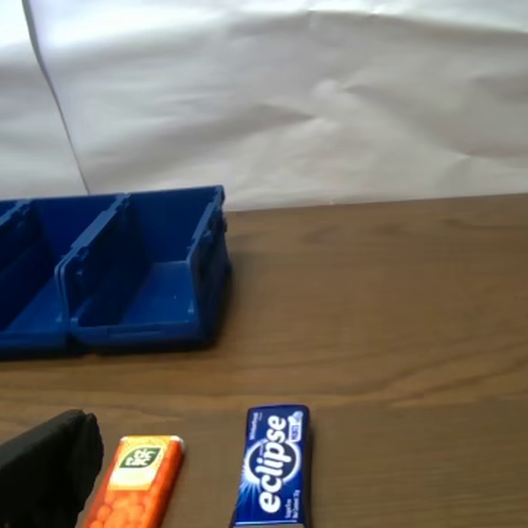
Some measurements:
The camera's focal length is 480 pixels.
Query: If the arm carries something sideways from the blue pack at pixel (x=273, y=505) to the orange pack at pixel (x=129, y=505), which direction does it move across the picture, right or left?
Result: left
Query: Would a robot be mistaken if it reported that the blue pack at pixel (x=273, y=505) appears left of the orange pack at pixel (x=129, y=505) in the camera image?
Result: yes
